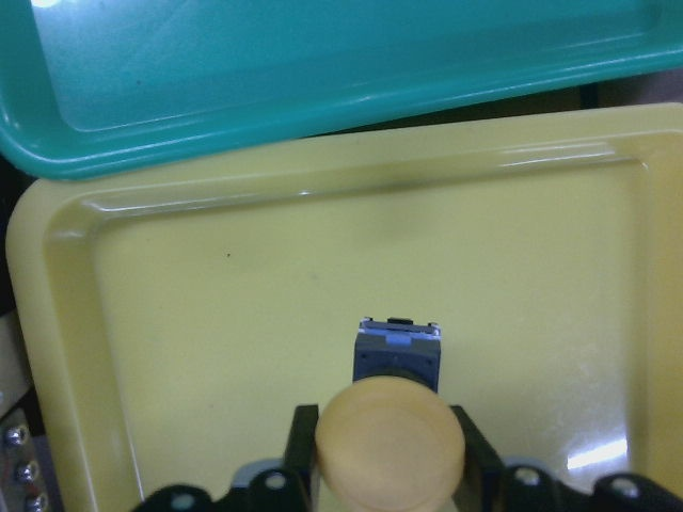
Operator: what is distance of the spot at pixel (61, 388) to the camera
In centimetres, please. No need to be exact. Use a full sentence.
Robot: The distance from the camera to the spot at pixel (61, 388) is 21 centimetres.
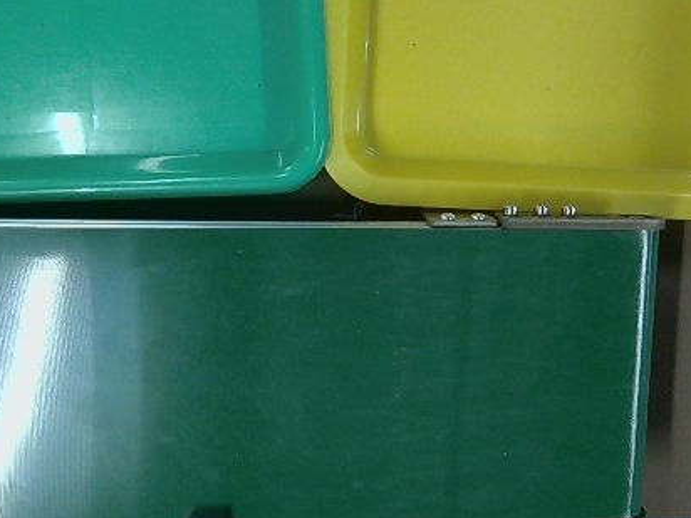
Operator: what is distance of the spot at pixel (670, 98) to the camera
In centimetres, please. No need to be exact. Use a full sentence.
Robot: The distance from the camera to the spot at pixel (670, 98) is 42 centimetres.
